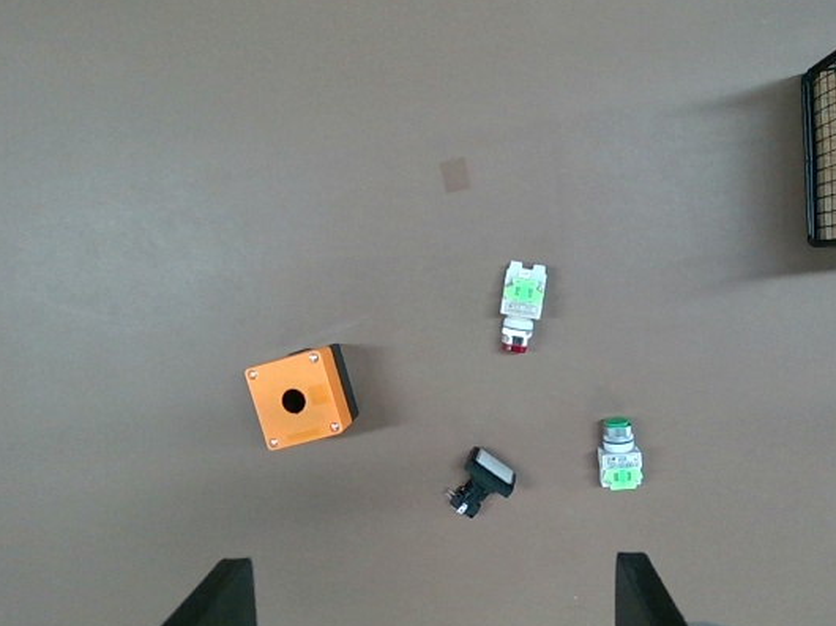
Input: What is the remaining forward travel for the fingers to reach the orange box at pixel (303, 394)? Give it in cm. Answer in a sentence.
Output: In the pointing direction, the distance still to close between the jaws and the orange box at pixel (303, 394) is 38.0 cm.
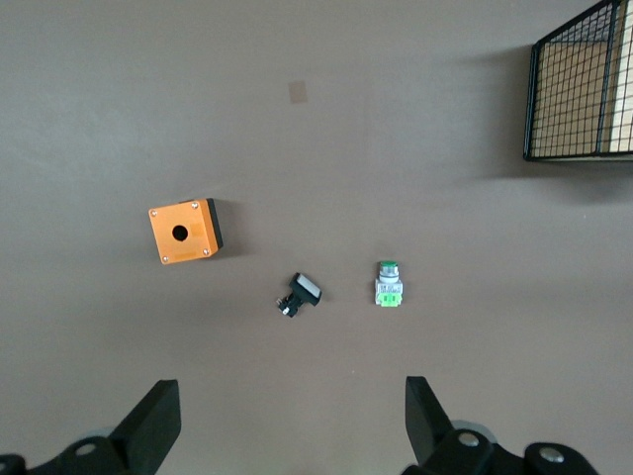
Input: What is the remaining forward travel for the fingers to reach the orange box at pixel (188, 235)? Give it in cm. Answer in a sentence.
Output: In the pointing direction, the distance still to close between the jaws and the orange box at pixel (188, 235) is 35.1 cm.
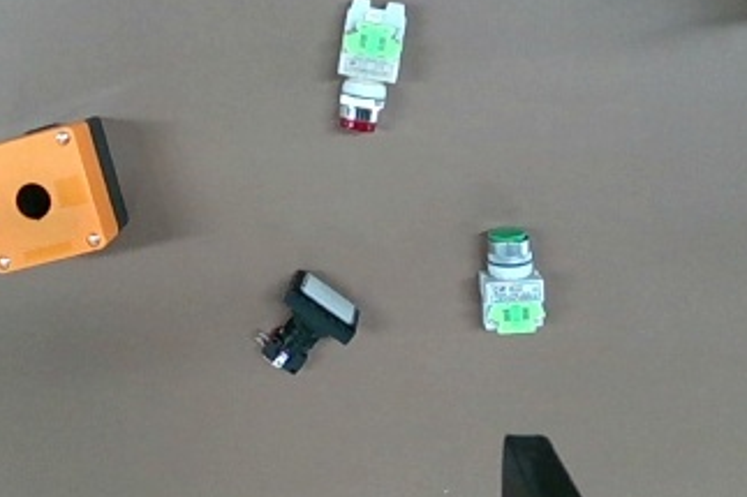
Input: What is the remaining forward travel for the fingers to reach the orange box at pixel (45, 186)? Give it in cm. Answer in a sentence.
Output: In the pointing direction, the distance still to close between the jaws and the orange box at pixel (45, 186) is 36.8 cm.
